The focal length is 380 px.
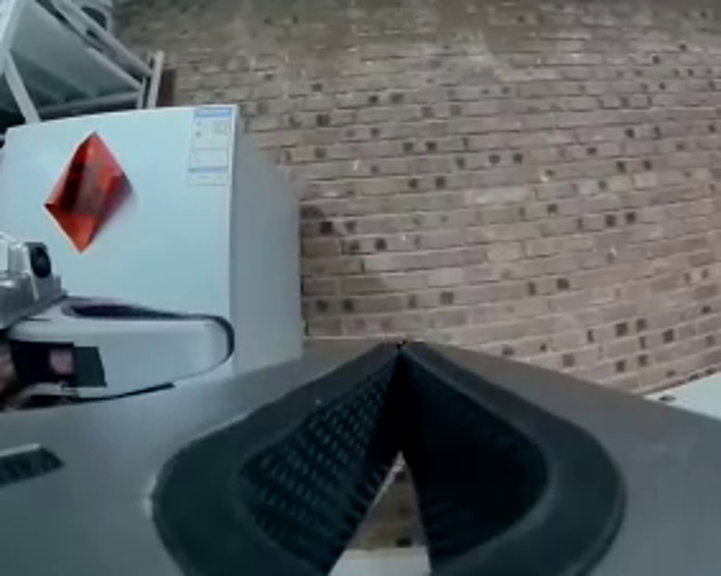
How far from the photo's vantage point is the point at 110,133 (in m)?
0.591

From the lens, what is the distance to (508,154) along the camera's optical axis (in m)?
1.128

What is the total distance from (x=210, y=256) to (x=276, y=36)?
1.038 m

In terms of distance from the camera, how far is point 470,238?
3.788 feet

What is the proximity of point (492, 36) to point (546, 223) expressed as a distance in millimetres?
696

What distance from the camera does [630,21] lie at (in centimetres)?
104.3

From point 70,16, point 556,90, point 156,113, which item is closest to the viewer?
point 156,113

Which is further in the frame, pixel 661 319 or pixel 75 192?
pixel 661 319

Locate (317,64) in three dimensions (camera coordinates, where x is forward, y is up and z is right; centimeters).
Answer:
(117.3, 75.3, -16.8)

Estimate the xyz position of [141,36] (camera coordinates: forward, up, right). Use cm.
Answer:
(124.4, 94.0, -93.7)

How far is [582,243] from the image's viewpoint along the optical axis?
1121 mm

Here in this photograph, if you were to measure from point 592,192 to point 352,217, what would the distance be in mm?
793

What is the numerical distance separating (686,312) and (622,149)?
0.616m

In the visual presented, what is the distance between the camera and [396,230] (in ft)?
3.853

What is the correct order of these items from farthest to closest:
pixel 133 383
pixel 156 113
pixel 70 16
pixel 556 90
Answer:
pixel 556 90, pixel 70 16, pixel 156 113, pixel 133 383

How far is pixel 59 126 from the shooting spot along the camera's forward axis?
1.967ft

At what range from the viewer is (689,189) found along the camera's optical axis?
3.508ft

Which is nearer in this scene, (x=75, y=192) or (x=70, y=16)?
(x=75, y=192)

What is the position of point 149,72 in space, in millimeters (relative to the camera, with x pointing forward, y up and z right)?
(1138, 700, -777)

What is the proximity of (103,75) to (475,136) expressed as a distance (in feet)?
4.167

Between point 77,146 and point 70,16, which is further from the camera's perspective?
point 70,16

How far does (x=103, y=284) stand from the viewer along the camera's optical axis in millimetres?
601

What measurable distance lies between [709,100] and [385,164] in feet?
4.372
